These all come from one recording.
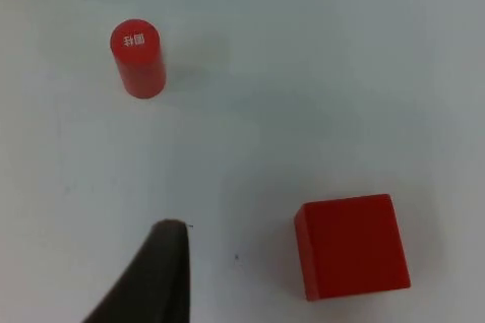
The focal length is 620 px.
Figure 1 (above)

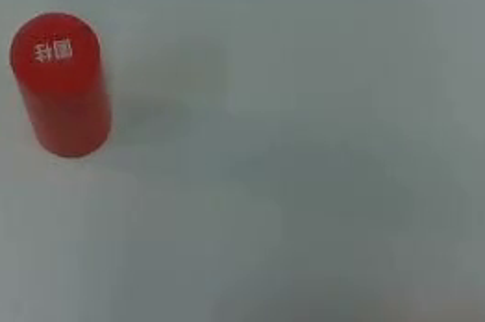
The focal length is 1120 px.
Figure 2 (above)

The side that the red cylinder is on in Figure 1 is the left.
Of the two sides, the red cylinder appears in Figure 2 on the left.
